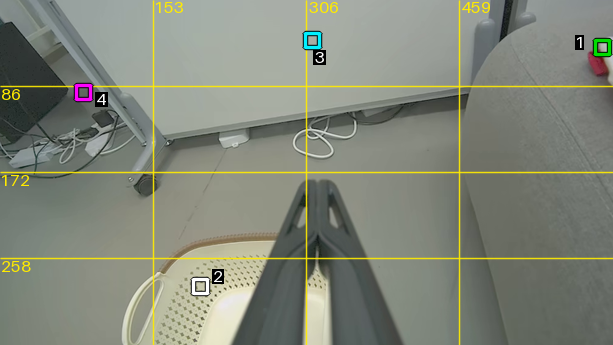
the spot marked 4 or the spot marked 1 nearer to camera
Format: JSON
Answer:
{"answer": "spot marked 1"}
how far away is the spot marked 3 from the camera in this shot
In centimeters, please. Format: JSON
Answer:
{"answer_cm": 69.5}
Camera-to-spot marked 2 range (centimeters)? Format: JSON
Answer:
{"answer_cm": 54.7}
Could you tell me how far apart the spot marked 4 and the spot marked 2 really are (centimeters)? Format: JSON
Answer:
{"answer_cm": 196.1}
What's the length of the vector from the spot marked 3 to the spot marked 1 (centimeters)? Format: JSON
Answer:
{"answer_cm": 55.4}
